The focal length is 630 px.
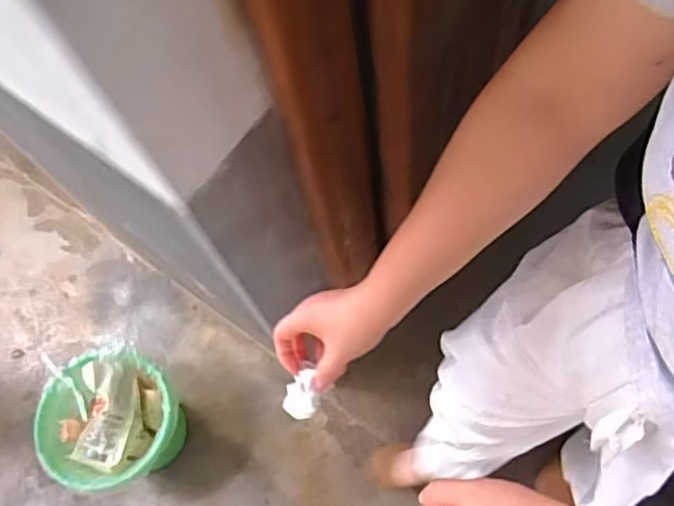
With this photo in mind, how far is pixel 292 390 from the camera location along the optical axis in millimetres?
602

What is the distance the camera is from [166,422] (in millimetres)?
1162

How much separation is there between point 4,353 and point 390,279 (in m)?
1.290

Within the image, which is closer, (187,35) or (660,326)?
(660,326)

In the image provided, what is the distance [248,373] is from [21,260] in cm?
65.4

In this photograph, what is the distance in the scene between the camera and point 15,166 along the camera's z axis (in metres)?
1.666

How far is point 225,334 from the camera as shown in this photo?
1.464 m

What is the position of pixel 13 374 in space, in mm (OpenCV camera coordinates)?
(-739, 280, 1469)

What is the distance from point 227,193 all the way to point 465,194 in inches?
11.01

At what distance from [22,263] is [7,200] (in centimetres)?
18.2

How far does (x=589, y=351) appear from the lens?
0.566 meters

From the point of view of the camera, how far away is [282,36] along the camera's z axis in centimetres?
50.6

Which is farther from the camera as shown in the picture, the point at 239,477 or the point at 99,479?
the point at 239,477

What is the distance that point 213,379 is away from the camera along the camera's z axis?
1.417 metres

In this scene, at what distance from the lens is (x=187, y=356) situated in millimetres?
1442

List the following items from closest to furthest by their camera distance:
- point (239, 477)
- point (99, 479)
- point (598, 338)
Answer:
point (598, 338)
point (99, 479)
point (239, 477)

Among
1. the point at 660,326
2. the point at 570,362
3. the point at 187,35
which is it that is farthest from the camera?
the point at 570,362

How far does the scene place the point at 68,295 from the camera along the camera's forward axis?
4.994ft

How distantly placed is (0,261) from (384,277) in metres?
1.378

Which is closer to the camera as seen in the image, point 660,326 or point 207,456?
point 660,326

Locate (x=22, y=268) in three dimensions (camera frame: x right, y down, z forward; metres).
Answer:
(-0.772, 0.039, 1.577)

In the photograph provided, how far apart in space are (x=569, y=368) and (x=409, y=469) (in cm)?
68.0

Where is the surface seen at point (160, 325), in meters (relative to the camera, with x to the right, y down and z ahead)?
(-0.409, 0.168, 1.475)
